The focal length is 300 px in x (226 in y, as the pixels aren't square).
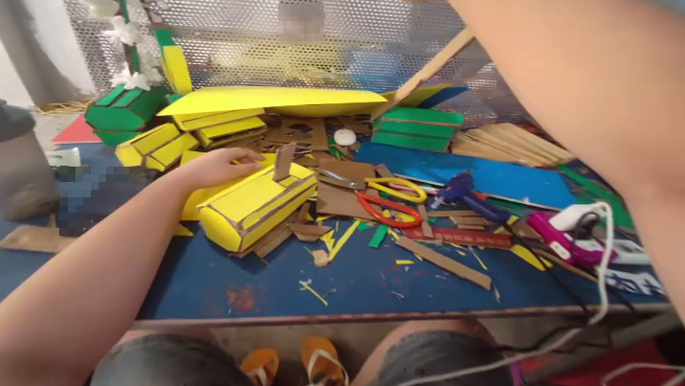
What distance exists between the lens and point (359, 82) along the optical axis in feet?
3.487

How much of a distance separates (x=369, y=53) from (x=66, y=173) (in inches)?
40.99

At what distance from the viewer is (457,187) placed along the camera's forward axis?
0.558m

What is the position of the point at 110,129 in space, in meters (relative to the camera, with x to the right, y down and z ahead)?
(-0.422, -0.150, 0.487)

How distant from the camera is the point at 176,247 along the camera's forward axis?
15.70 inches

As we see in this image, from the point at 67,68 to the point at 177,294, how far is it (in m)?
2.763

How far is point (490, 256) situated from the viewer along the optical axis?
1.583 ft

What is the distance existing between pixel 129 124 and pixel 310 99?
33.9 centimetres

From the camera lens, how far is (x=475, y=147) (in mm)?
714

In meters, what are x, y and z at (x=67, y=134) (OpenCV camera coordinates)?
(-0.551, -0.150, 0.530)

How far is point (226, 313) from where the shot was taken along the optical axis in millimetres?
351

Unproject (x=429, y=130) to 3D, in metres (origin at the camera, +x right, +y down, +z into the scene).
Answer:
(0.180, -0.176, 0.621)

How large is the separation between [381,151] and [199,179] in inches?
15.46

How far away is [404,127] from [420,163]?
0.102m

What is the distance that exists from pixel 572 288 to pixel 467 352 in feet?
0.882

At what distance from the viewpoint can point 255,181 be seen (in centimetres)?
41.0

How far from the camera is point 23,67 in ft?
5.640

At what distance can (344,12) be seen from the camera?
3.238ft
